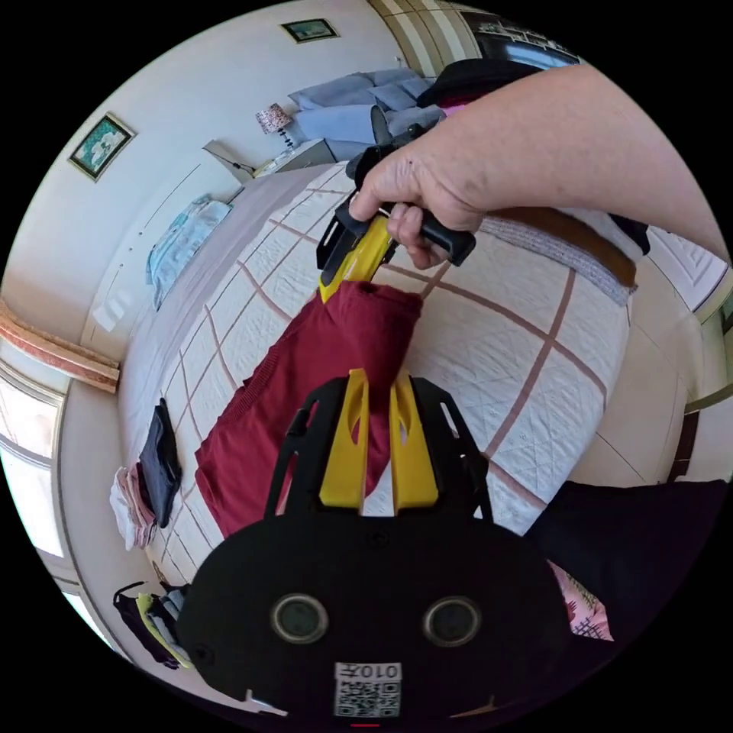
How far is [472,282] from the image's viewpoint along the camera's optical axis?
26.8 cm

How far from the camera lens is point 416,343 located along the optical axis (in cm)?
27.0

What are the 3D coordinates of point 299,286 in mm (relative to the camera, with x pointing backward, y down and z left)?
(-381, -169, 134)

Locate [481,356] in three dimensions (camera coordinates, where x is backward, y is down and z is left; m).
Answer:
(-0.239, -0.022, -0.137)

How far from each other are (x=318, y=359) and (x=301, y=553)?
26.6 cm

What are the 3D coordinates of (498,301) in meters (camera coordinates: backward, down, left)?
(-0.248, -0.098, -0.175)

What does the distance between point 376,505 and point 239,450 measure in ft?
0.777

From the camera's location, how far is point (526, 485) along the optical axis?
7.15 inches

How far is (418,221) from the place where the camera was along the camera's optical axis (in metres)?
0.147

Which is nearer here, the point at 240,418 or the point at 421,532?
the point at 421,532

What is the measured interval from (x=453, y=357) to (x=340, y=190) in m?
0.559

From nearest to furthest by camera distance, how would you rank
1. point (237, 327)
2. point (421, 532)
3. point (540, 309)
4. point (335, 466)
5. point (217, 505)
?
point (421, 532) → point (335, 466) → point (540, 309) → point (217, 505) → point (237, 327)

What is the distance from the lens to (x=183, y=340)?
527 mm

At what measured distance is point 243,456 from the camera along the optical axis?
0.296 m

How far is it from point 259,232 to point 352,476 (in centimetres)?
76.6

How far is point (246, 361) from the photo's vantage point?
373 millimetres

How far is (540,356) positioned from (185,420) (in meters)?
0.714

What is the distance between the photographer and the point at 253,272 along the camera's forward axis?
46.8 cm

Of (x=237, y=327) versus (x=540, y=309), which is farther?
(x=237, y=327)

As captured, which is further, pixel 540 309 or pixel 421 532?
pixel 540 309

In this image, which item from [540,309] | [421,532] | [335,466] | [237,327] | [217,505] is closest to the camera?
[421,532]

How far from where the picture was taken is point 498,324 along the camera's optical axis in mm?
241

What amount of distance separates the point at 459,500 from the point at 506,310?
26.9cm
